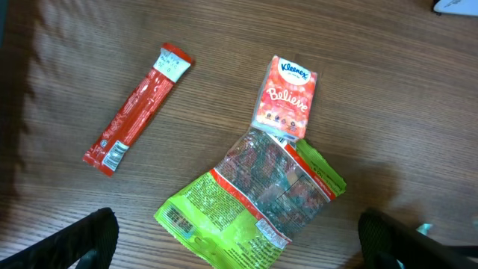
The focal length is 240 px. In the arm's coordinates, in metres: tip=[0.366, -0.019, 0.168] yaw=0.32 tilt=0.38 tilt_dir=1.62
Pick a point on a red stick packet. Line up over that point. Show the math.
Red stick packet: pixel (105, 153)
Going straight down, the gripper lands at: (222, 151)
Offset right in the image ≈ -0.121 m
Offset up in the image ≈ -0.001 m
Image right, in the arm's axes = (cos(yaw), sin(yaw)) = (cos(0.32), sin(0.32)) = (0.949, 0.315)
Image up, in the arm's axes = (-sin(yaw), cos(yaw)) = (-0.315, 0.949)
Move = offset right × image right + offset up × image up = -0.121 × (0.949, 0.315) + (-0.001) × (-0.315, 0.949) = (-0.115, -0.039) m
Target = tip + move = (0.366, -0.019) + (-0.115, -0.039) = (0.251, -0.058) m
Length of the move = √((-0.115)² + (-0.039)²) = 0.121 m
Lined up before moving (within 0.02 m)? 0.121 ≥ 0.02, so no
